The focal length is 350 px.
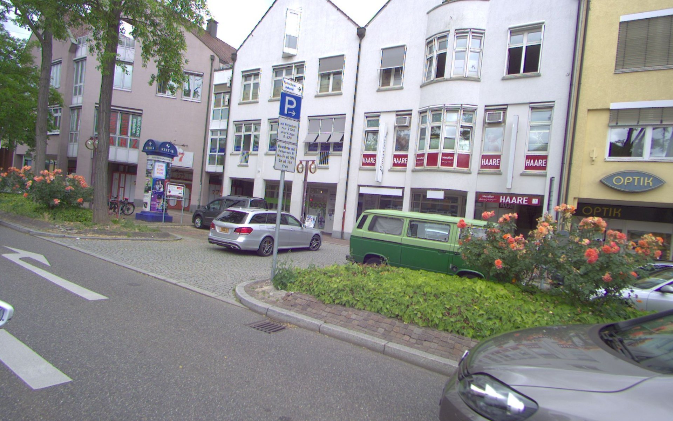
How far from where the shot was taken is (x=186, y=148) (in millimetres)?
27305

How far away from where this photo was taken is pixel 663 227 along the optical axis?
1467 centimetres

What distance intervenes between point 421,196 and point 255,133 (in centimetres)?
1190

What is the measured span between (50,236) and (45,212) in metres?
3.63

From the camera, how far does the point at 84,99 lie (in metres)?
25.9

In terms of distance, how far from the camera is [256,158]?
917 inches

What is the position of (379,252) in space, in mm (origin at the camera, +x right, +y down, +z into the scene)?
(1104, 840, 9311)

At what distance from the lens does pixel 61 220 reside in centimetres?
1157

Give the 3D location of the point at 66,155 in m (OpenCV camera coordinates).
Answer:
(-21.52, -4.89, 27.42)

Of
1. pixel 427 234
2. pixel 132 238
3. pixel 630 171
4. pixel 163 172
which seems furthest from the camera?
pixel 163 172

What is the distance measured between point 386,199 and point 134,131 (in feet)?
66.4

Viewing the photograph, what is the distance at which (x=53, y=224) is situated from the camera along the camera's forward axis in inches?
416

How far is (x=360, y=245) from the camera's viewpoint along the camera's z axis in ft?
31.3

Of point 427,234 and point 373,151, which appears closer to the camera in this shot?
point 427,234

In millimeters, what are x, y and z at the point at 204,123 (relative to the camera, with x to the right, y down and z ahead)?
(-10571, -7394, 27492)

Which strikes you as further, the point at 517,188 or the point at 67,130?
the point at 67,130

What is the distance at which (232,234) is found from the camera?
1079 centimetres

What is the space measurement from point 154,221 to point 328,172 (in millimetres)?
9692

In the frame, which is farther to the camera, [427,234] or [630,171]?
[630,171]

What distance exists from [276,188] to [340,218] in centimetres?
794

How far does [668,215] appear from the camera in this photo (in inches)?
569

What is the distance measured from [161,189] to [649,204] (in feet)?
73.2

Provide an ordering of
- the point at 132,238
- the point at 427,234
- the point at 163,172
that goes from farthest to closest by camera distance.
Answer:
the point at 163,172 > the point at 132,238 > the point at 427,234
